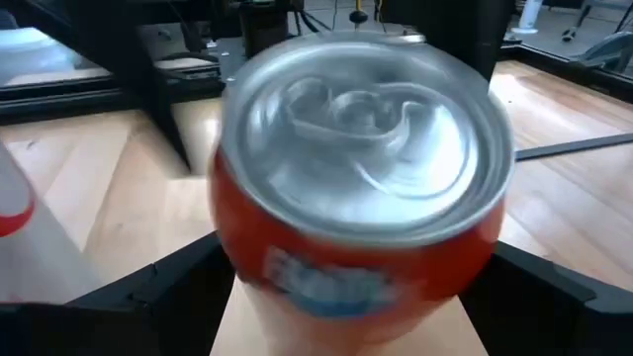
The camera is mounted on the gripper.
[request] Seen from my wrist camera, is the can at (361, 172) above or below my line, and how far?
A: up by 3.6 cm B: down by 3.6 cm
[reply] A
